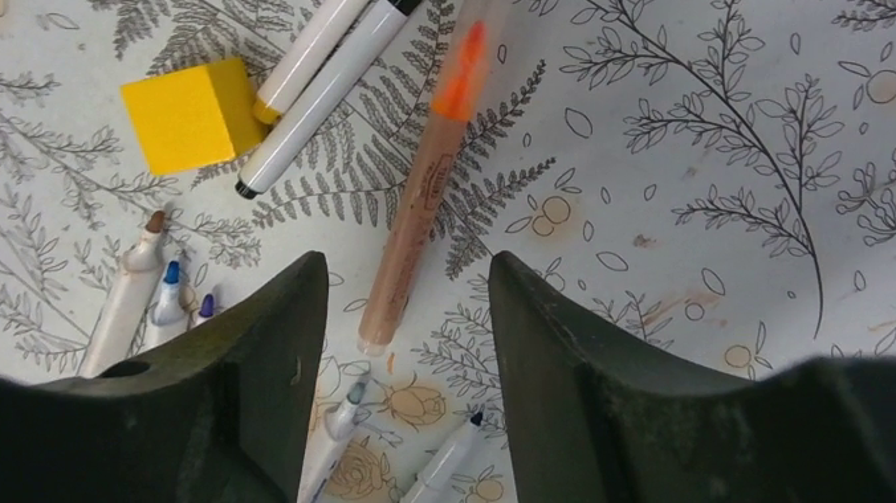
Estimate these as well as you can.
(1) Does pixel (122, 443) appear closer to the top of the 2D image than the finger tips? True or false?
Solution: False.
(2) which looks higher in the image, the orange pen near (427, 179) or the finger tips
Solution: The orange pen near (427, 179).
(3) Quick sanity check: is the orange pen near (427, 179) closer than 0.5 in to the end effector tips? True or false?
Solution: False.
